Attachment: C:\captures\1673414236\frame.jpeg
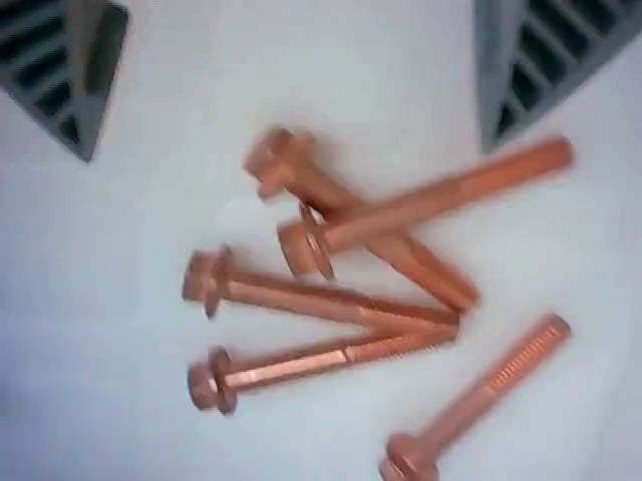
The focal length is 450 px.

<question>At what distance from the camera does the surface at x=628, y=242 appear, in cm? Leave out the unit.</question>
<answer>18.4</answer>
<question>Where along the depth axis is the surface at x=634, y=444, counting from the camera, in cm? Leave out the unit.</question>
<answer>18.2</answer>
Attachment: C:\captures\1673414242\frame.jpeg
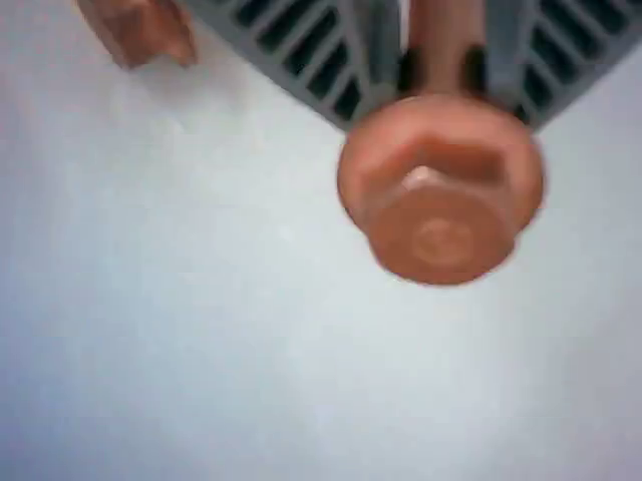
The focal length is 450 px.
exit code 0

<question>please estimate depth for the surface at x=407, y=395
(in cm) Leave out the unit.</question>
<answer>17.5</answer>
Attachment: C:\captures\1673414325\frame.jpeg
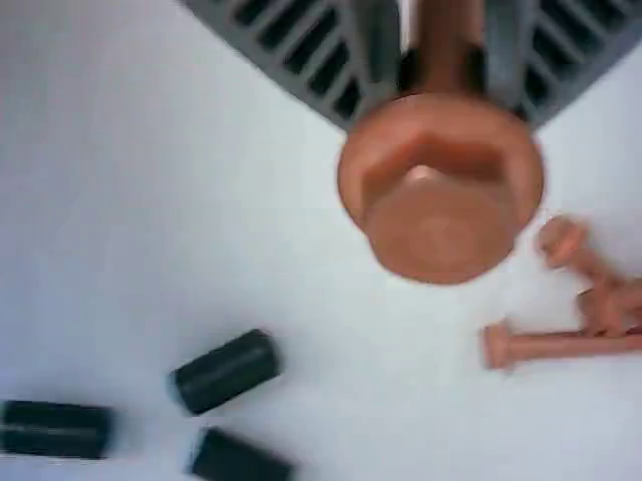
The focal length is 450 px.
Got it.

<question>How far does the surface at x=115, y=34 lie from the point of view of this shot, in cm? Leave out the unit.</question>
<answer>31.9</answer>
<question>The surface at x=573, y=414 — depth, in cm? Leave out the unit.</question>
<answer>28.6</answer>
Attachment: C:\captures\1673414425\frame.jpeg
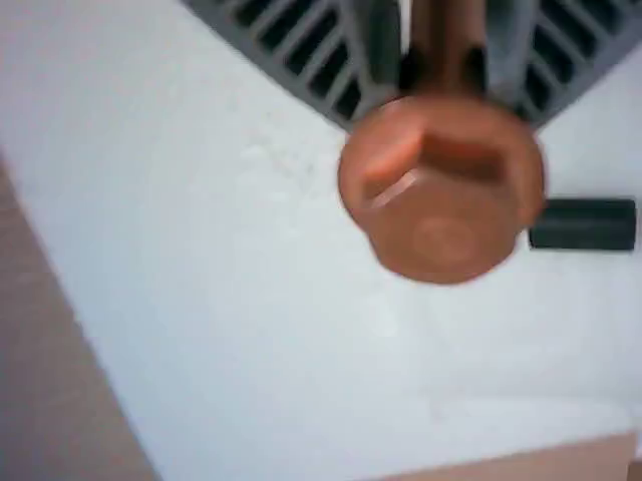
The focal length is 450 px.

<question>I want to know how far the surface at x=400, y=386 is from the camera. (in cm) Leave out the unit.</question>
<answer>30.8</answer>
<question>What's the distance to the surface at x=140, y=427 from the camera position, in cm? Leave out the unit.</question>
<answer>26.6</answer>
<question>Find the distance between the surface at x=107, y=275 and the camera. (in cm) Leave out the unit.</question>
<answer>29.5</answer>
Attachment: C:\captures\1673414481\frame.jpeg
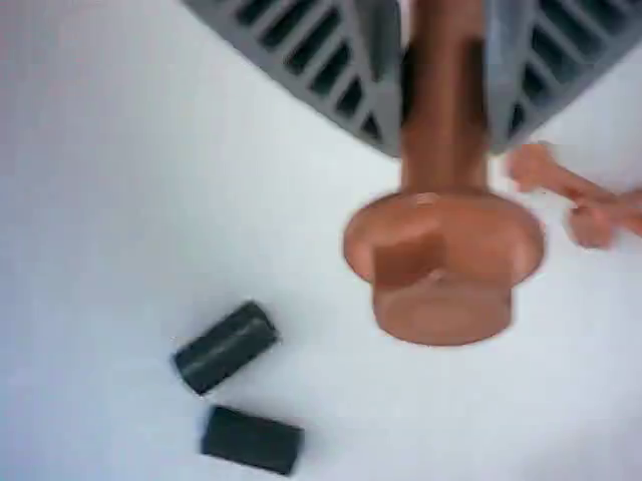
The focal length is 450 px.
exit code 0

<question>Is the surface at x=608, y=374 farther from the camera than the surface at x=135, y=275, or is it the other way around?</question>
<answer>surface at x=135, y=275</answer>
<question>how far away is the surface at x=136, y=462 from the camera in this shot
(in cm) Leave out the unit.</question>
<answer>31.2</answer>
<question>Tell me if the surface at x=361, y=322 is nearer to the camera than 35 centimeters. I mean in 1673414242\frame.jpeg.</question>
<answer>Yep</answer>
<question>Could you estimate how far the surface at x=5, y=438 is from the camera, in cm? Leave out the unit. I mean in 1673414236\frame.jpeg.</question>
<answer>18.2</answer>
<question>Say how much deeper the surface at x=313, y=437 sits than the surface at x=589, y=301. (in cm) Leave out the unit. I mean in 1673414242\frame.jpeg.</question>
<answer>3.6</answer>
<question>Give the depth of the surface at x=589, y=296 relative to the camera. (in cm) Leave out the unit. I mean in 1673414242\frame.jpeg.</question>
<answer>15.2</answer>
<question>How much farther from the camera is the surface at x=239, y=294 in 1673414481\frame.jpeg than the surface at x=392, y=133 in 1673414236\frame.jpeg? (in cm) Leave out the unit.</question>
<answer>14.5</answer>
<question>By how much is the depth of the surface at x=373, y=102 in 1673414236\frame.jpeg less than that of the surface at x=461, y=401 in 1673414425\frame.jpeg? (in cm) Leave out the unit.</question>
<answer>13.2</answer>
